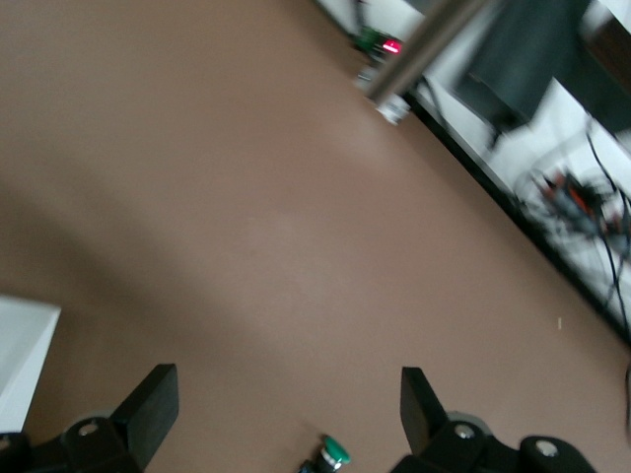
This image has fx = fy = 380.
Say the depth of pixel (312, 300). Answer in millimetres.
487 millimetres.
Compute the norm of the vector from pixel (402, 217) to the green cap at (335, 452). Answer in millimetres.
310 millimetres.
Please tell me the depth of the green cap at (335, 452) as seen from the camera. Answer in millimetres.
454 millimetres.
If you stretched a string from pixel (312, 300) straight to pixel (83, 225), how long would it be, in millimetres?
282 millimetres.
Pixel (160, 280) closer than pixel (420, 107)? True or false?
True.
